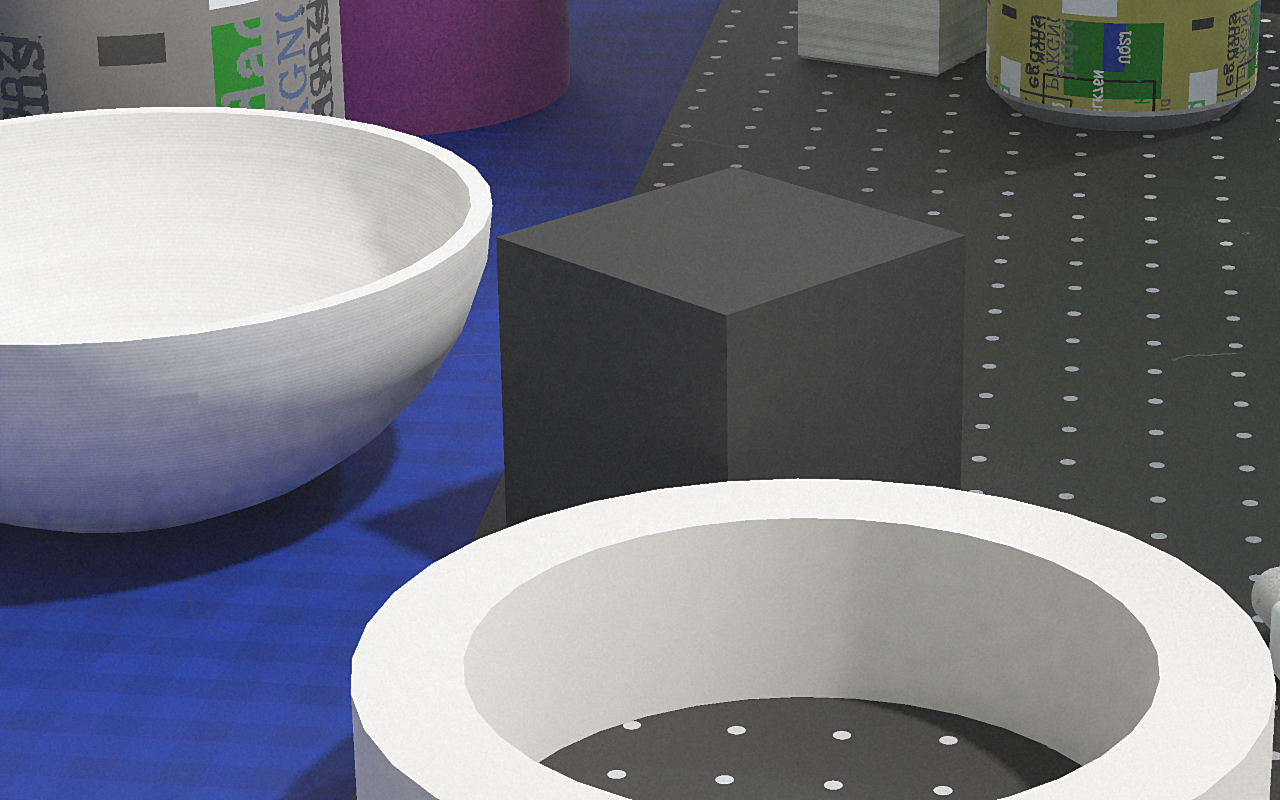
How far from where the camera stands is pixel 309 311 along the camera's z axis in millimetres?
420

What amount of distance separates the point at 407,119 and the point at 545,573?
10.42 inches

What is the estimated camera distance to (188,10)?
1.728 ft

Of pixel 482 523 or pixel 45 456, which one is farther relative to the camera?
pixel 482 523

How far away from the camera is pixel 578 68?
0.675 metres

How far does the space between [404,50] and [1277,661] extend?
275mm

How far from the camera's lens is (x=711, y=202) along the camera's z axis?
442 mm

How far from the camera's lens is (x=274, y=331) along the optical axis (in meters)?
0.418

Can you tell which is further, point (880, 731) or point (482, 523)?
point (482, 523)

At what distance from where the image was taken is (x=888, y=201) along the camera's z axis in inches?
23.04

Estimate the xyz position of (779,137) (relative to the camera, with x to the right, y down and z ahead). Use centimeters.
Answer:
(2.7, -5.0, 62.4)

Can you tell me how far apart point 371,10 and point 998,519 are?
0.265 m

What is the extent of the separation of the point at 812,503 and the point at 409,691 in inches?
2.66

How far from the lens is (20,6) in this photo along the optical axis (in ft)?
1.722

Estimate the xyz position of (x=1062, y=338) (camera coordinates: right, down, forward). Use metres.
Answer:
(0.067, -0.010, 0.517)

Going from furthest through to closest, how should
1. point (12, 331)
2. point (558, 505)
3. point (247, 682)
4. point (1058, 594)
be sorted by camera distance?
point (12, 331) > point (558, 505) > point (247, 682) > point (1058, 594)

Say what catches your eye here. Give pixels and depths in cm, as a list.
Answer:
- cube (727,344): 40.1 cm

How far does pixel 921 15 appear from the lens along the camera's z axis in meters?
0.659
